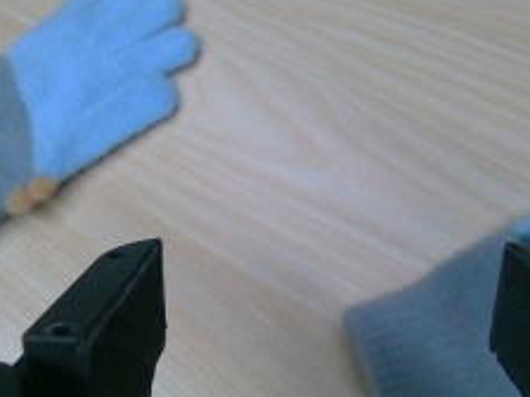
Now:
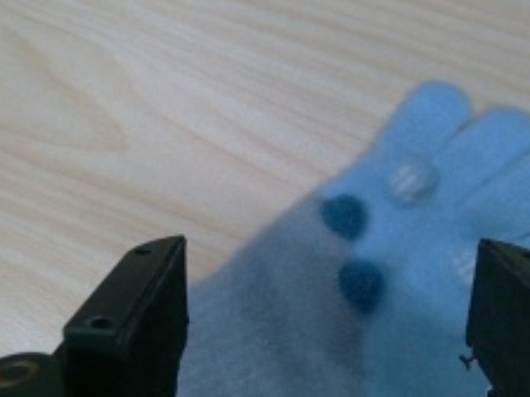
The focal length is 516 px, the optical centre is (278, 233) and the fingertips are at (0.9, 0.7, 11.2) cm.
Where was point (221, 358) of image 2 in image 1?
[427, 358]
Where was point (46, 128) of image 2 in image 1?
[251, 142]
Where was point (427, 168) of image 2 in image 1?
out of view
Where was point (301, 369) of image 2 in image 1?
[495, 380]
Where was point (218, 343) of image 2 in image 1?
[425, 346]
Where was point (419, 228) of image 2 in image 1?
out of view
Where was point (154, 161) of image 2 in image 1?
[351, 183]
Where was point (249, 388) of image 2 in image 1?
[452, 389]
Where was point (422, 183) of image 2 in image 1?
out of view
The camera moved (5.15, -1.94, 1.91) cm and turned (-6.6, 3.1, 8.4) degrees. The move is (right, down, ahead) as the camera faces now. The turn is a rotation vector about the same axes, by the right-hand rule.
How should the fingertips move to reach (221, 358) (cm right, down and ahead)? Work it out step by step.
Same point in image 1: (427, 358)
Lens distortion: small
With the camera's turn undone = (427, 358) rotated by (6.6, -3.1, -8.4) degrees = (407, 275)
Shift in x = 407 - 221 = 186 px
Pixels from centre = 407 - 278 = 129 px
Depth = (focal length * move right - pixels from centre * move ahead) / shift = (516 * 5.15 - 129 * 1.91) / 186 = (2657.4 - 246.39) / 186 = 2411.01 / 186 = 13.0 cm
Right of the camera = (x - centre x) * depth / focal length = (221 - 278) * 13.0 / 516 = -1.4 cm
Down from the camera = (y - centre y) * depth / focal length = (358 - 233) * 13.0 / 516 = 3.1 cm
Offset = (right, down, depth) - fingertips = (-1.4, 3.1, 13.0) - (0.9, 0.7, 11.2) = (-2.3, 2.4, 1.8) cm
If I closed now, would that point be between the fingertips? no
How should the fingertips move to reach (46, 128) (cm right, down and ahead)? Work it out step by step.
Same point in image 1: (251, 142)
Lens distortion: small
With the camera's turn undone = (251, 142) rotated by (6.6, -3.1, -8.4) degrees = (204, 86)
Shift in x = 204 - 46 = 158 px
Pixels from centre = 204 - 278 = -74 px
Depth = (focal length * move right - pixels from centre * move ahead) / shift = (516 * 5.15 - (-74) * 1.91) / 158 = (2657.4 - (-141.34)) / 158 = 2798.74 / 158 = 17.7 cm
Right of the camera = (x - centre x) * depth / focal length = (46 - 278) * 17.7 / 516 = -8.0 cm
Down from the camera = (y - centre y) * depth / focal length = (128 - 233) * 17.7 / 516 = -3.6 cm
Offset = (right, down, depth) - fingertips = (-8.0, -3.6, 17.7) - (0.9, 0.7, 11.2) = (-8.9, -4.3, 6.5) cm
If I closed now, would that point be between the fingertips? no
